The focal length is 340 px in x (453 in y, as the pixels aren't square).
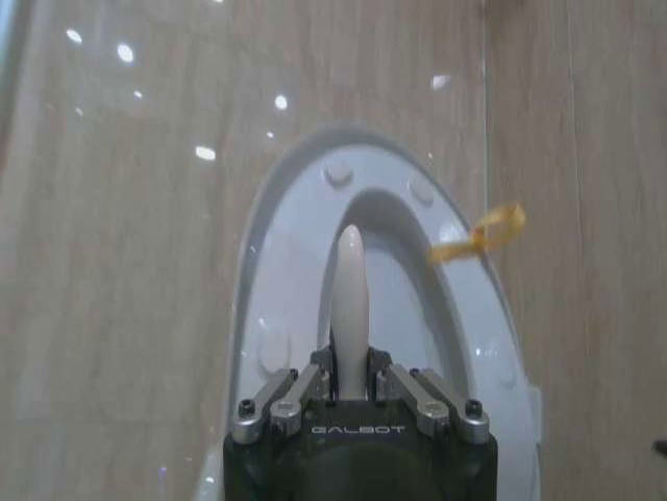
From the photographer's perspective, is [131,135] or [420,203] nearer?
[420,203]

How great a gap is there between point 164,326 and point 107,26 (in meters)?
0.477

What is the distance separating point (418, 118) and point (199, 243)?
61.5cm

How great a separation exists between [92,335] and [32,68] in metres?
0.390

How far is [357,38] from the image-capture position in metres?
0.909

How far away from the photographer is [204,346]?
0.642 meters

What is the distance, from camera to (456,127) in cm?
95.0

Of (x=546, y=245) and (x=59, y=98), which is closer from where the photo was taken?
(x=59, y=98)

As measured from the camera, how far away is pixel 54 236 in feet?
1.917

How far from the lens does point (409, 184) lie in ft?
1.699

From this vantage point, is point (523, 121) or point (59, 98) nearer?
point (59, 98)

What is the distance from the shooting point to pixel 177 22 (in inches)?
29.16

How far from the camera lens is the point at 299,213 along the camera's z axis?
1.391ft

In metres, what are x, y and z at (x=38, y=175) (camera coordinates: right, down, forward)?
(-0.519, -0.105, 0.593)

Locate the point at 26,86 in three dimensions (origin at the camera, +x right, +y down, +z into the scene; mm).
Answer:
(-557, -231, 615)

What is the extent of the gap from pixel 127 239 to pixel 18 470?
30.2cm

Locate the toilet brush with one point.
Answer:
(348, 303)

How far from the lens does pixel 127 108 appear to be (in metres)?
0.670
